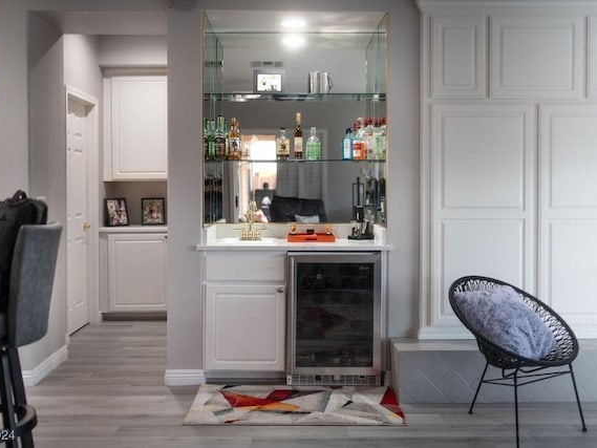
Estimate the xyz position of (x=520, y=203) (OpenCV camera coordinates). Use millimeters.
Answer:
(1352, -128, 4112)

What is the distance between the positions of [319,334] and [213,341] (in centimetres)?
65

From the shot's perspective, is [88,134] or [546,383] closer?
[546,383]

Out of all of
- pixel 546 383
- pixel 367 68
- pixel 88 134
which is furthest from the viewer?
pixel 88 134

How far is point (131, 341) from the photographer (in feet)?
17.9

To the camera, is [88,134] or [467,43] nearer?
[467,43]

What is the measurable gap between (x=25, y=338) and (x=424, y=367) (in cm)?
230

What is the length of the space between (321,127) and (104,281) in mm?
2833

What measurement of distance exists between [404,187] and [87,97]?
3.08 m

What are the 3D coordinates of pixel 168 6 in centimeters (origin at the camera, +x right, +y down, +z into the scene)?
(-80, -133, 412)

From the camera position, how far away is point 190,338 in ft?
13.8

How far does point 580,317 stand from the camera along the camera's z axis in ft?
13.5

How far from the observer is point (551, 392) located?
12.7ft

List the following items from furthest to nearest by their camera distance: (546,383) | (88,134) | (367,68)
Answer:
1. (88,134)
2. (367,68)
3. (546,383)

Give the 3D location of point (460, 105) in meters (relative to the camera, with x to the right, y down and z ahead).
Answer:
(0.98, -0.72, 4.10)

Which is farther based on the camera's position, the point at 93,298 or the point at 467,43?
the point at 93,298

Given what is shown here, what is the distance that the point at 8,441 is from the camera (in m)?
2.34

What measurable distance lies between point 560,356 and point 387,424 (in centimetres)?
94

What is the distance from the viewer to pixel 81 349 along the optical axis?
5167 mm

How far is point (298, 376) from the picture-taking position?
413 centimetres

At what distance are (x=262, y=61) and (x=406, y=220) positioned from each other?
4.93 feet

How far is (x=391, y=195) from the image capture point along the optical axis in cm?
419

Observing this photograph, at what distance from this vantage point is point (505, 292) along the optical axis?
362cm
